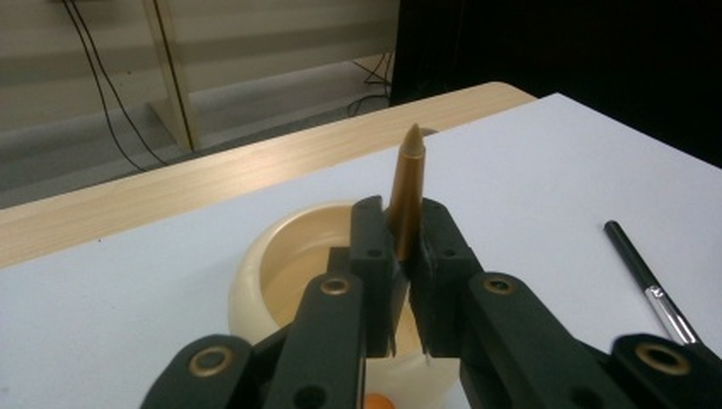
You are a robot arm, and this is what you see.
- the surface at x=470, y=232 distance from the surface at x=550, y=218: 8.4 cm
- the surface at x=302, y=21 distance from the surface at x=113, y=96: 72.9 cm
- the surface at x=218, y=77 distance from the surface at x=544, y=283: 137.0 cm
- depth at the surface at x=544, y=283: 27.8 cm
- the surface at x=302, y=21 depth from viewpoint: 144.3 cm
- the surface at x=300, y=328 distance from viewpoint: 6.2 cm
- depth to the surface at x=550, y=218: 33.5 cm
- the surface at x=218, y=77 depth: 135.6 cm
